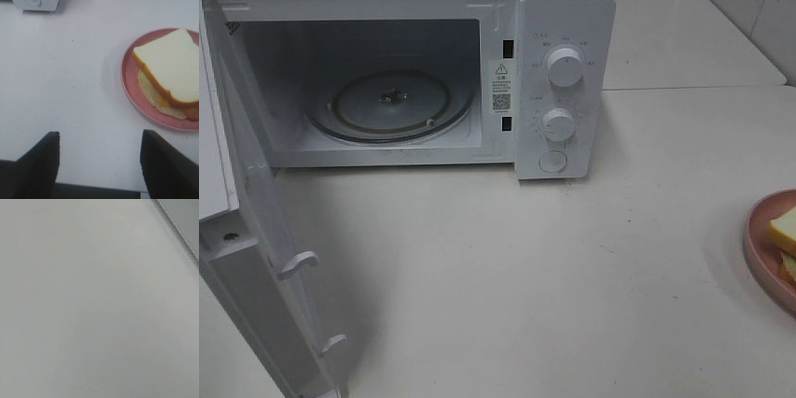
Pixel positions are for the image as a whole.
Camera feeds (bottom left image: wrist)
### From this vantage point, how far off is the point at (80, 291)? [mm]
329

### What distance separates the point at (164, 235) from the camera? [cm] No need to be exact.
36

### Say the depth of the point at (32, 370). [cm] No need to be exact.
30

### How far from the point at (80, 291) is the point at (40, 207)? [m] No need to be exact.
0.07

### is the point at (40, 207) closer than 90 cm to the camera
yes

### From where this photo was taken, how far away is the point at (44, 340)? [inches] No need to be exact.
12

